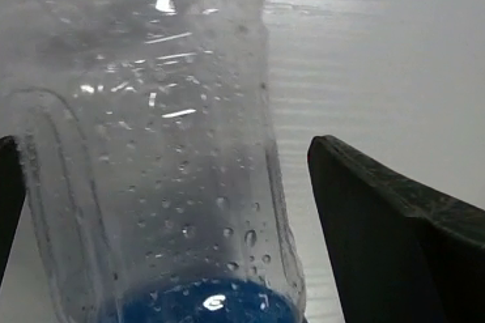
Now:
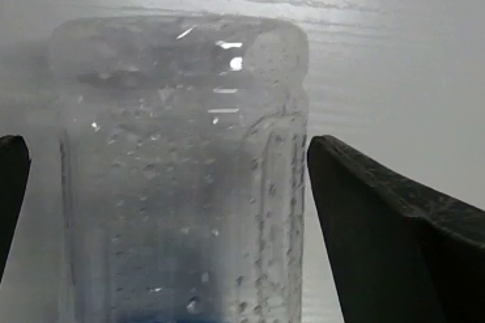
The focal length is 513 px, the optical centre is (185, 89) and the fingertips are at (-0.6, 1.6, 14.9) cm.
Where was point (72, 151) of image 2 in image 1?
[30, 128]
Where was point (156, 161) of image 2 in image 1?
[118, 129]
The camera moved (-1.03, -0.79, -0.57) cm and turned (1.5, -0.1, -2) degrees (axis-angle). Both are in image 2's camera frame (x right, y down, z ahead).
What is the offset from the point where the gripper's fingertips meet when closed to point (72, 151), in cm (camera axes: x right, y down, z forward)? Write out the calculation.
Same point in image 1: (30, 128)
Lens distortion: small
Without the rotation = (30, 128) rotated by (-1.5, 0.1, 2) degrees = (29, 136)
Parallax in x = 29 − 72 = -43 px
Pixels from centre = 29 − 185 = -156 px
Depth = (focal length × move right − pixels from centre × move ahead) ÷ parallax = (513 × (-1.03) − (-156) × (-0.57)) ÷ (-43) = (-528.39 − 88.92) ÷ (-43) = -617.31 ÷ (-43) = 14.4 cm
Right of the camera = (x − centre x) × depth ÷ focal length = (72 − 185) × 14.4 ÷ 513 = -3.2 cm
Down from the camera = (y − centre y) × depth ÷ focal length = (151 − 89) × 14.4 ÷ 513 = 1.7 cm
Offset = (right, down, depth) − fingertips = (-3.2, 1.7, 14.4) − (-0.6, 1.6, 14.9) = (-2.6, 0.1, -0.5) cm
Would closing now pinch that exact spot? maybe
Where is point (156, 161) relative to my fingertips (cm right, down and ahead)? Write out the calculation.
Same point in image 1: (118, 129)
Lens distortion: small
Without the rotation = (118, 129) rotated by (-1.5, 0.1, 2) degrees = (117, 140)
Parallax in x = 117 − 156 = -39 px
Pixels from centre = 117 − 185 = -68 px
Depth = (focal length × move right − pixels from centre × move ahead) ÷ parallax = (513 × (-1.03) − (-68) × (-0.57)) ÷ (-39) = (-528.39 − 38.76) ÷ (-39) = -567.15 ÷ (-39) = 14.5 cm
Right of the camera = (x − centre x) × depth ÷ focal length = (156 − 185) × 14.5 ÷ 513 = -0.8 cm
Down from the camera = (y − centre y) × depth ÷ focal length = (161 − 89) × 14.5 ÷ 513 = 2.0 cm
Offset = (right, down, depth) − fingertips = (-0.8, 2.0, 14.5) − (-0.6, 1.6, 14.9) = (-0.2, 0.4, -0.4) cm
Would closing now pinch that exact spot? yes
